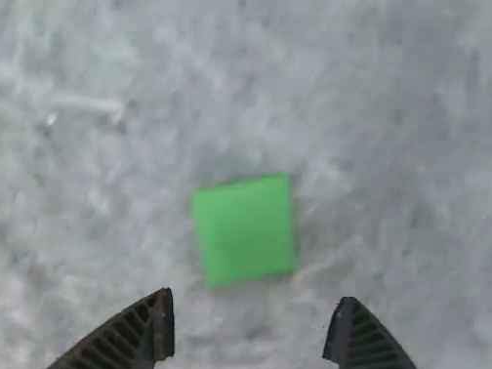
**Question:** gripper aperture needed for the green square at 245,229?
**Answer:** To fit around the green square at 245,229, the fingers should spread 3.7 cm.

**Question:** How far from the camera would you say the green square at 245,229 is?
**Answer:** Looking through the camera, the green square at 245,229 is about 16.5 cm away.

